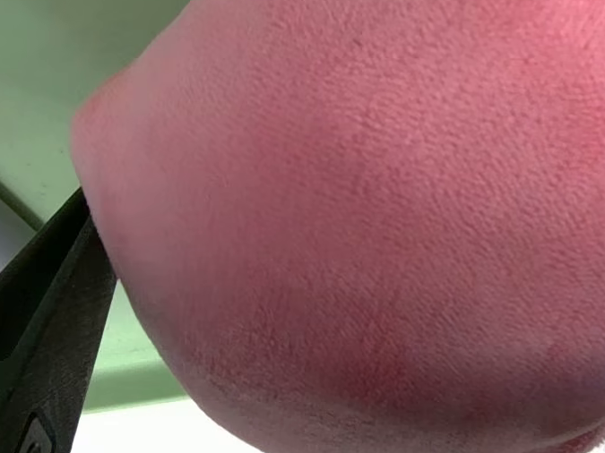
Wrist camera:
The point at (271, 366) — depth in cm? Just the number.
7.3

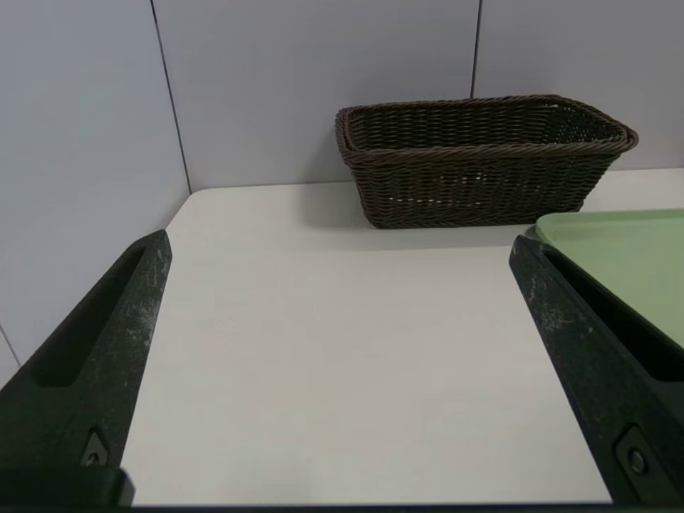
The point at (504, 323) — depth in cm? Just the number.
37.6

